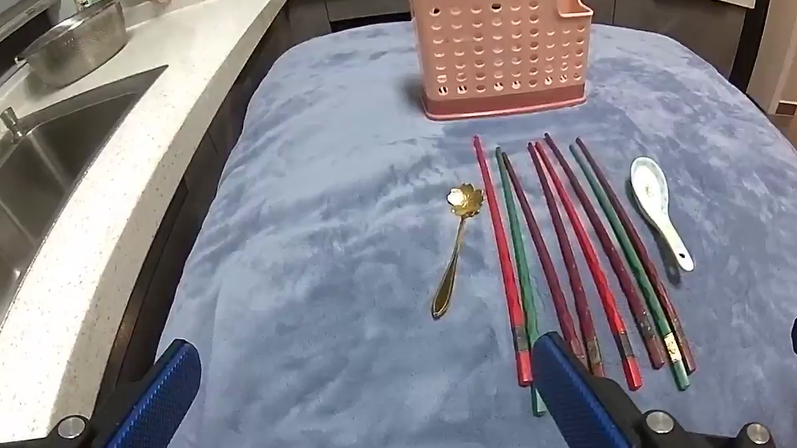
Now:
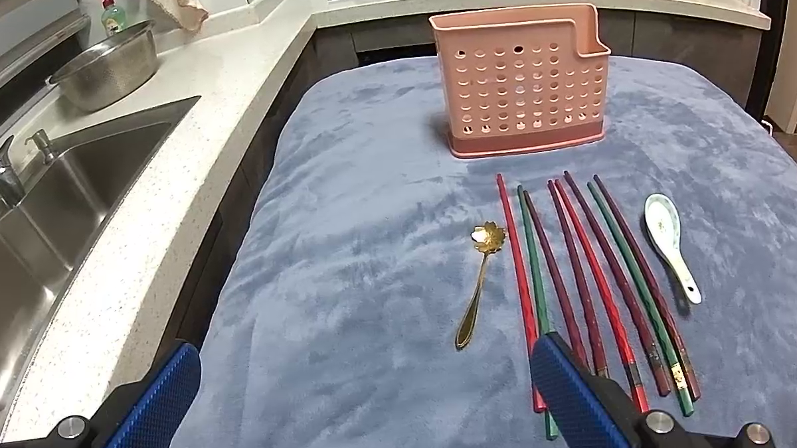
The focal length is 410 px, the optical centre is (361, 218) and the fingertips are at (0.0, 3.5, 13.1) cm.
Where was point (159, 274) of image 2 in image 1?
[120, 245]
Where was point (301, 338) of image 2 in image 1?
[268, 307]
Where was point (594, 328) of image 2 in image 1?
[581, 295]
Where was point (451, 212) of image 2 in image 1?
[426, 175]
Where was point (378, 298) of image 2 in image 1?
[348, 265]
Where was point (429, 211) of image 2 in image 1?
[403, 174]
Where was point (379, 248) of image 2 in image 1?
[350, 212]
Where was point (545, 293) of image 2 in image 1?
[528, 258]
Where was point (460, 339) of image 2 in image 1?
[437, 307]
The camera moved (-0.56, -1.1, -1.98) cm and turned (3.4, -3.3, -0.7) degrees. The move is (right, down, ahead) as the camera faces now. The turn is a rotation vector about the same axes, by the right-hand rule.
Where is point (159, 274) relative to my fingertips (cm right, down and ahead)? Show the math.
Same point in image 1: (120, 245)
Lens distortion: too large to triangulate
Depth ~ 32.6 cm
Right of the camera ~ -17.7 cm
Down from the camera ~ 4.9 cm
Offset = (right, down, depth) - fingertips = (-17.7, 4.9, 32.6) - (0.0, 3.5, 13.1) = (-17.7, 1.4, 19.5) cm
Between the fingers? no
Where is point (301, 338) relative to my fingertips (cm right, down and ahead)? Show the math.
Same point in image 1: (268, 307)
Lens distortion: too large to triangulate
Depth ~ 29.7 cm
Right of the camera ~ -4.5 cm
Down from the camera ~ 9.0 cm
Offset = (right, down, depth) - fingertips = (-4.5, 9.0, 29.7) - (0.0, 3.5, 13.1) = (-4.5, 5.5, 16.6) cm
Between the fingers? no
